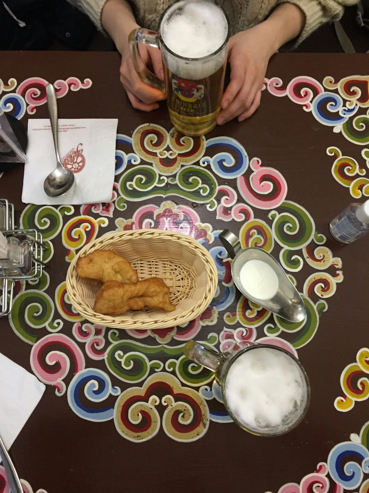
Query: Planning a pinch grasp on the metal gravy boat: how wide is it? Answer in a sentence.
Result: In reality, the metal gravy boat is 2.7 inches wide.
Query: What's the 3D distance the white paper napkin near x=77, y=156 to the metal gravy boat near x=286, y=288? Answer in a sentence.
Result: The direct distance between the white paper napkin near x=77, y=156 and the metal gravy boat near x=286, y=288 works out to 15.2 inches.
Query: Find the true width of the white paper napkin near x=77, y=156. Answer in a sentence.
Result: For the white paper napkin near x=77, y=156, the width is 6.2 inches.
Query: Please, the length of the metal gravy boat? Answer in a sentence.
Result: The longest side of the metal gravy boat is approximately 6.9 inches.
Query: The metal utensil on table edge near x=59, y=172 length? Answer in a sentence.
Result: Judging from the image, the metal utensil on table edge near x=59, y=172 is about 7.0 inches long.
